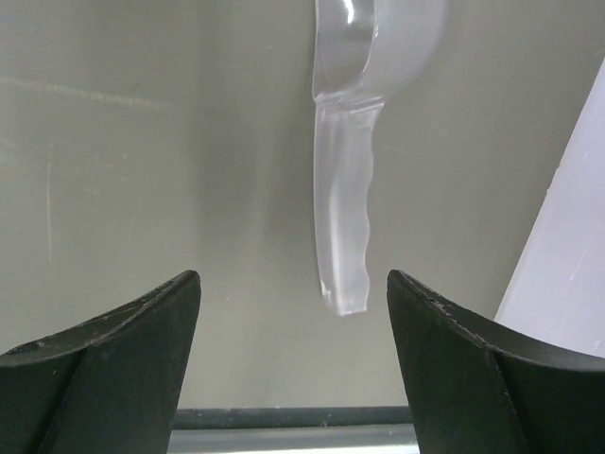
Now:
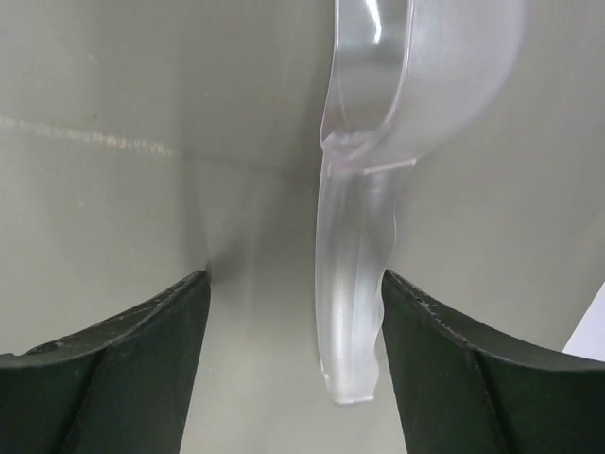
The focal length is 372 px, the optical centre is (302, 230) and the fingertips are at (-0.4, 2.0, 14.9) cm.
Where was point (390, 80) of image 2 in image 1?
[362, 49]
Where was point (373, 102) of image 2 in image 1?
[351, 64]
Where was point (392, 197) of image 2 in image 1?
[369, 132]
